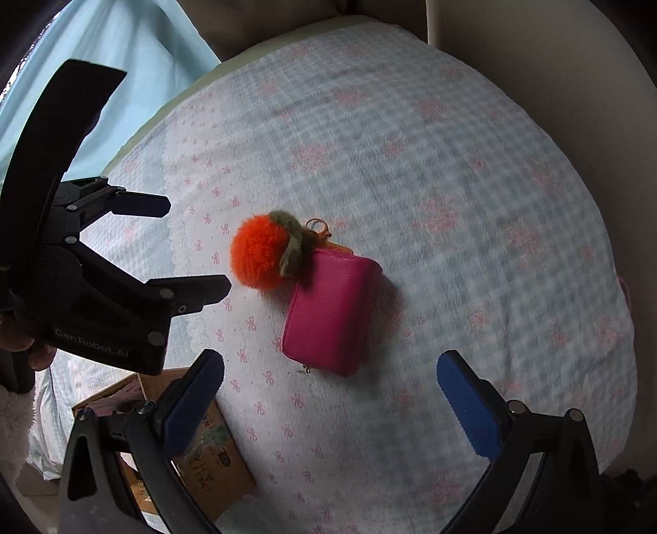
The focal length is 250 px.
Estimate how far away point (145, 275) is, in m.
0.325
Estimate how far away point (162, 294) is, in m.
0.094
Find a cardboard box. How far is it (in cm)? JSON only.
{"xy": [215, 475], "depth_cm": 18.4}
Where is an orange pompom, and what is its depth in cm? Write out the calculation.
Pixel: (258, 245)
Edges: (253, 287), (263, 214)
Apparent size = √((263 − 253)² + (287 − 214)²) = 74 px
Actual size ≈ 6.6 cm
Distance from the camera = focal length × actual size ÷ apparent size = 250 × 6.6 ÷ 74 = 22.3 cm
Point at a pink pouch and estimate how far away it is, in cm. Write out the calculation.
Pixel: (325, 334)
Edges: (318, 368), (345, 253)
Apparent size = √((345 − 318)² + (368 − 253)²) = 118 px
Actual size ≈ 9.7 cm
Distance from the camera = focal length × actual size ÷ apparent size = 250 × 9.7 ÷ 118 = 20.6 cm
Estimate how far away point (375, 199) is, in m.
0.247
